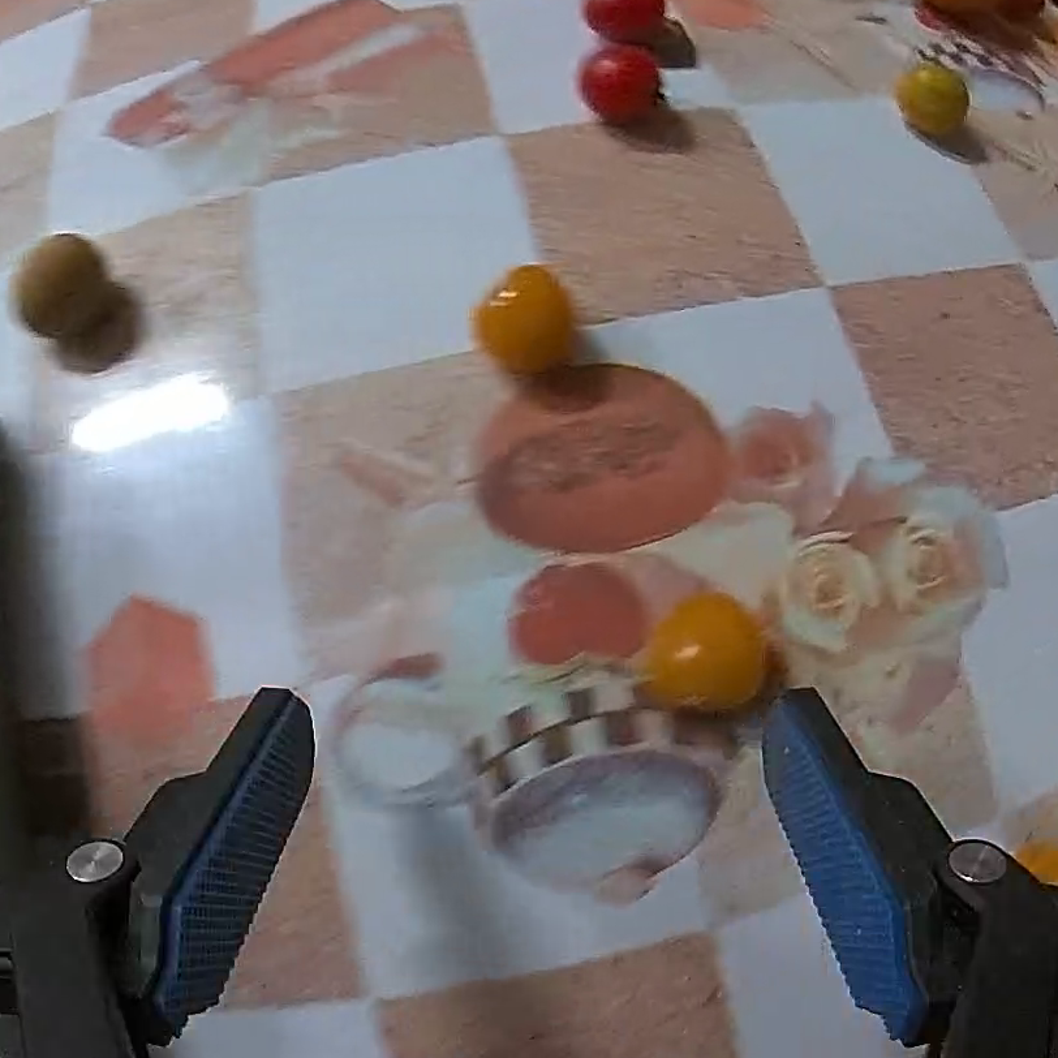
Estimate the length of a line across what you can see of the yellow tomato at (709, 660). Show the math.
Real span ≈ 2.3 cm
Edges: (667, 712), (750, 611)
Span in pixels = √((750 - 667)² + (712 - 611)²) = 131 px
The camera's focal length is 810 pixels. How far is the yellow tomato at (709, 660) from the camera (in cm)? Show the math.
Depth = focal length × real span / span in pixels = 810 × 2.3 / 131 = 14.2 cm
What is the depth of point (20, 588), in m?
0.155
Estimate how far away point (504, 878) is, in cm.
13.8
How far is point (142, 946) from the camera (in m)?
0.064
